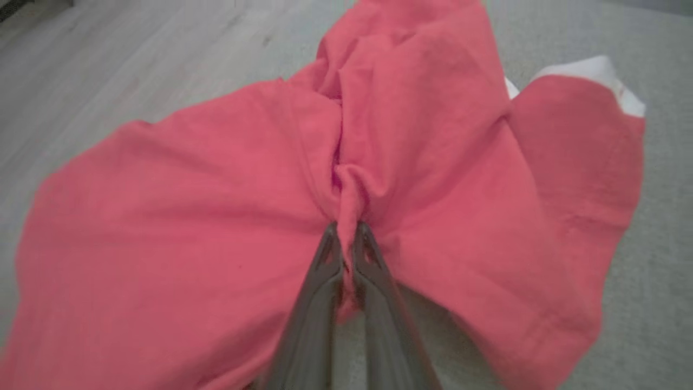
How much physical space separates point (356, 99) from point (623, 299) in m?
0.127

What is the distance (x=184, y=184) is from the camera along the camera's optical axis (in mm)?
120

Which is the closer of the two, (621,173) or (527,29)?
(621,173)

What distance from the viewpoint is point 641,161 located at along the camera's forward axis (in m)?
0.096

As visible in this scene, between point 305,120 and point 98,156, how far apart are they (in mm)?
122

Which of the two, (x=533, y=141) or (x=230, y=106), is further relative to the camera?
(x=230, y=106)

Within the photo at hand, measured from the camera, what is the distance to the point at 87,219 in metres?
0.125

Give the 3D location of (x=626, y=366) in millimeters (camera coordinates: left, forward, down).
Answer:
(-96, 84, 55)

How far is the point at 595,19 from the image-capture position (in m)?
0.155

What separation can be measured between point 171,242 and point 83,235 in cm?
5.0

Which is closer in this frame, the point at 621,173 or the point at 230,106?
the point at 621,173

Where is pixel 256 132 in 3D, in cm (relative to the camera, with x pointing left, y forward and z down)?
(4.3, 12.6, -3.5)

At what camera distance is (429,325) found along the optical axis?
0.332 feet

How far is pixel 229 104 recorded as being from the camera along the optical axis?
135 mm

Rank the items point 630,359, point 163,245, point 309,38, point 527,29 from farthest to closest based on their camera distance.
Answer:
point 309,38, point 527,29, point 163,245, point 630,359

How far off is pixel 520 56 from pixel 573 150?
0.263 ft

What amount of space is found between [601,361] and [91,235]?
21.7cm

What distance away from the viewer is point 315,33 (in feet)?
0.641

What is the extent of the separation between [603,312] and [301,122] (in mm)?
137

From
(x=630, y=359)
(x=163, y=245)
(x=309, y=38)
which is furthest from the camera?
(x=309, y=38)

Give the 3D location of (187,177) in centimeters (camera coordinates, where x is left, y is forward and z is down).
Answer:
(7.4, 12.2, -1.3)

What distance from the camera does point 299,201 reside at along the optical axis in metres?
0.113

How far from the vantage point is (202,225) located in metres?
0.116
